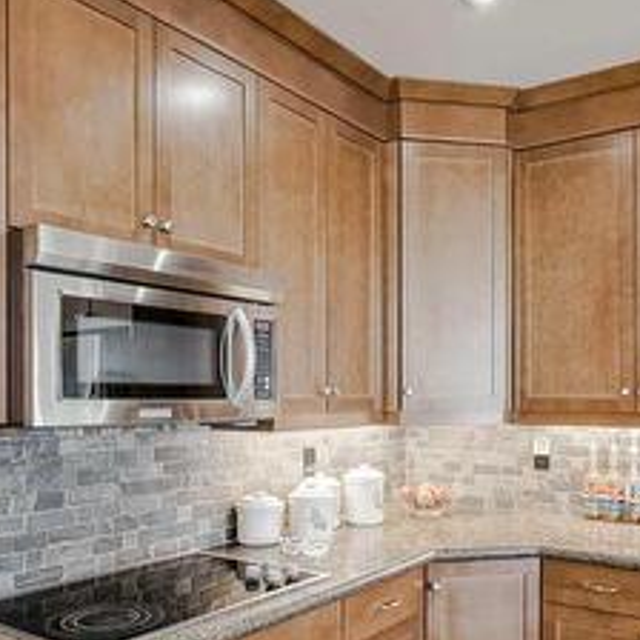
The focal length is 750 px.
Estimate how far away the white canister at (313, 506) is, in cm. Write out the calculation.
Edge pixels: (318, 472), (318, 539)
Physical size ≈ 22.7 cm
Size in the image = 539 − 472 = 67 px
Distance = focal length × physical size / size in the image = 750 × 22.7 / 67 = 254.1 cm
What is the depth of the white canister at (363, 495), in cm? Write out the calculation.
Edge pixels: (363, 463), (363, 527)
Physical size ≈ 24.8 cm
Size in the image = 527 − 463 = 64 px
Distance = focal length × physical size / size in the image = 750 × 24.8 / 64 = 290.6 cm
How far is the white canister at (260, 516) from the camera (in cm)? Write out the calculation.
Edge pixels: (260, 491), (260, 547)
Physical size ≈ 19.3 cm
Size in the image = 547 − 491 = 56 px
Distance = focal length × physical size / size in the image = 750 × 19.3 / 56 = 258.5 cm
